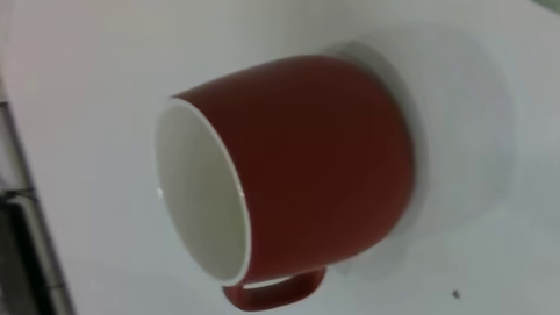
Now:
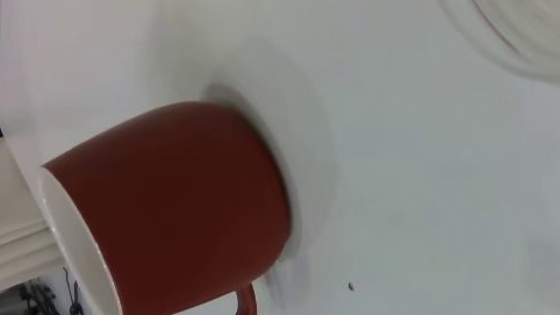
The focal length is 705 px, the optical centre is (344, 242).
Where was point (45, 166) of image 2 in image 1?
[179, 96]
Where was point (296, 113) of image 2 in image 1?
[470, 117]
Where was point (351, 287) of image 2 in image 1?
[456, 294]
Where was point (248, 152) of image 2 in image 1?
[393, 135]
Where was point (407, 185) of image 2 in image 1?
out of view
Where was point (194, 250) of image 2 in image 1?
[323, 229]
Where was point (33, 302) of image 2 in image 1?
out of view
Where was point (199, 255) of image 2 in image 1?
[324, 234]
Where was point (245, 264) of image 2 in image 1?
[353, 245]
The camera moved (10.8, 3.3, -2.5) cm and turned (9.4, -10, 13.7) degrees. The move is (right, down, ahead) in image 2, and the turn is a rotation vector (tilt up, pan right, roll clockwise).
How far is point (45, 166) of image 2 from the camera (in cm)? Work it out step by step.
In image 1: (179, 96)
Lens distortion: small
Corrected for the turn = (179, 96) rotated by (-9.4, 10, -13.7) degrees = (291, 242)
Disparity in x = 291 − 45 = 246 px
Pixels from centre = 291 − 344 = -53 px
Depth = (focal length × move right − pixels from centre × move ahead) ÷ disparity = (705 × 10.8 − (-53) × (-2.5)) ÷ 246 = (7614 − 132.5) ÷ 246 = 7481.5 ÷ 246 = 30.4 cm
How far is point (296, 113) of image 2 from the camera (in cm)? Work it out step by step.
In image 1: (470, 117)
Lens distortion: small
Corrected for the turn = (470, 117) rotated by (-9.4, 10, -13.7) degrees = (577, 189)
Disparity in x = 577 − 296 = 281 px
Pixels from centre = 577 − 344 = 233 px
Depth = (focal length × move right − pixels from centre × move ahead) ÷ disparity = (705 × 10.8 − 233 × (-2.5)) ÷ 281 = (7614 − (-582.5)) ÷ 281 = 8196.5 ÷ 281 = 29.2 cm
